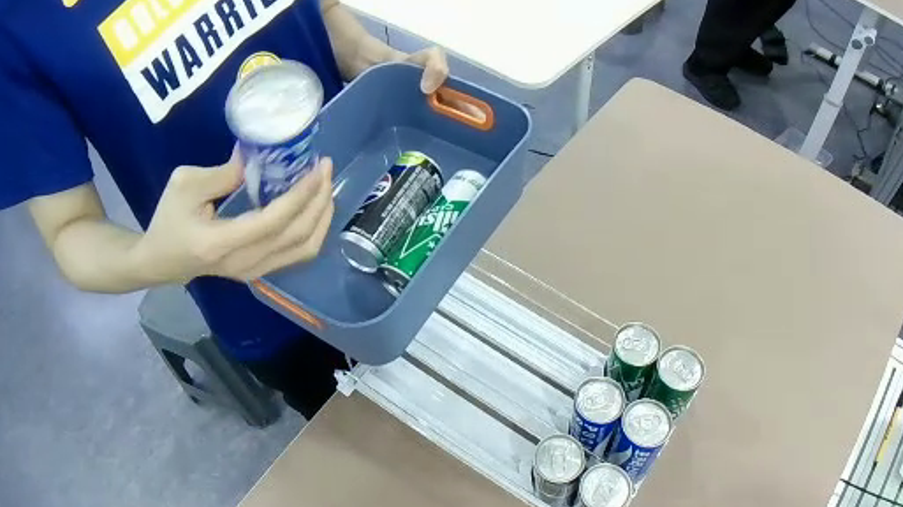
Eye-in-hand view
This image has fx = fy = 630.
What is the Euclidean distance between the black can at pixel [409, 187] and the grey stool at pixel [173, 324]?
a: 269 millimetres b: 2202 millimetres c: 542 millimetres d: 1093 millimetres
d
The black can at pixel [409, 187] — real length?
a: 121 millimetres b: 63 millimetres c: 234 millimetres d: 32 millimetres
a
